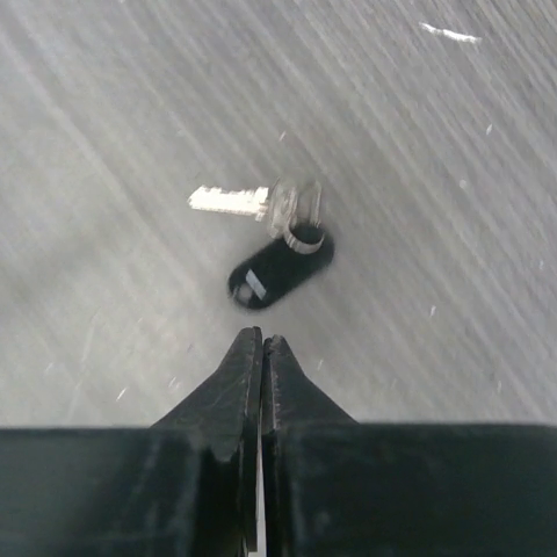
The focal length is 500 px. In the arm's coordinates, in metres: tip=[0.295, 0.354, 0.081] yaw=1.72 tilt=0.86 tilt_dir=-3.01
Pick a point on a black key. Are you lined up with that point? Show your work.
Black key: at (279, 267)
Where the gripper would land if lowered straight down: (262, 324)
Gap right in the image ≈ 0.007 m
Gap up in the image ≈ 0.024 m
Image right, in the arm's axes = (cos(yaw), sin(yaw)) = (cos(1.72), sin(1.72)) = (-0.149, 0.989)
Image up, in the arm's axes = (-sin(yaw), cos(yaw)) = (-0.989, -0.149)
Move = gap right × image right + gap up × image up = 0.007 × (-0.149, 0.989) + 0.024 × (-0.989, -0.149) = (-0.025, 0.003) m
Target = tip + move = (0.295, 0.354) + (-0.025, 0.003) = (0.270, 0.357) m
Length of the move = √((-0.025)² + 0.003²) = 0.025 m
Lined up (within 0.02 m)? 0.025 ≥ 0.02, so no
